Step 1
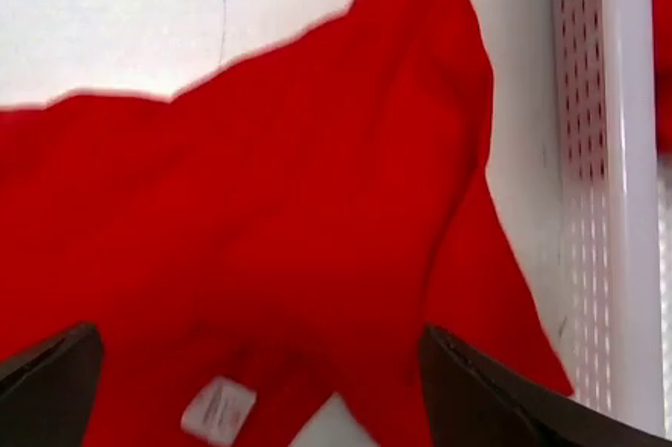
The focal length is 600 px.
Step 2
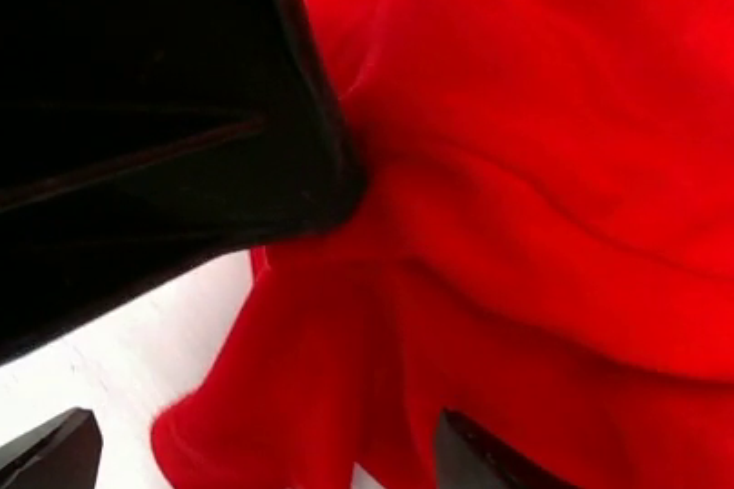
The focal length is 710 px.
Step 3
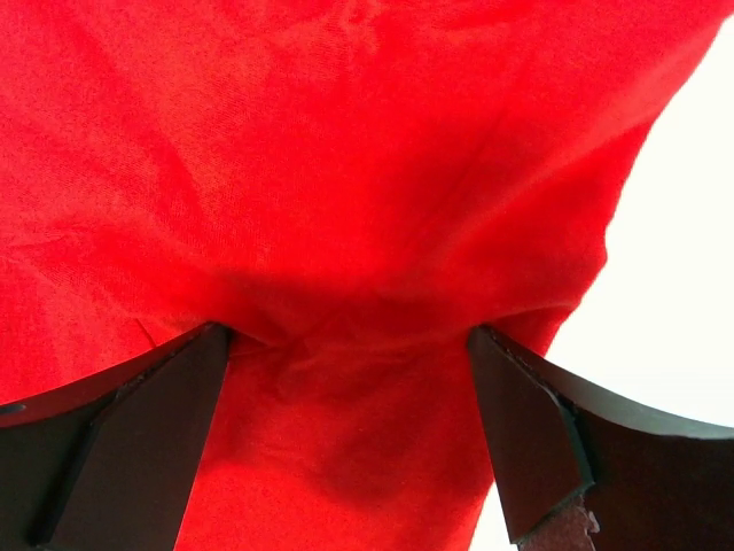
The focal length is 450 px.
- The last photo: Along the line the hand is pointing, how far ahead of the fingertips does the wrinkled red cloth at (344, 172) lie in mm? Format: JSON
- {"value_mm": 18}
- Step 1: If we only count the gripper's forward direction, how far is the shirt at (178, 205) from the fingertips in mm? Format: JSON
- {"value_mm": 102}
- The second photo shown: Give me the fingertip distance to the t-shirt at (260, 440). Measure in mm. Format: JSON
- {"value_mm": 40}
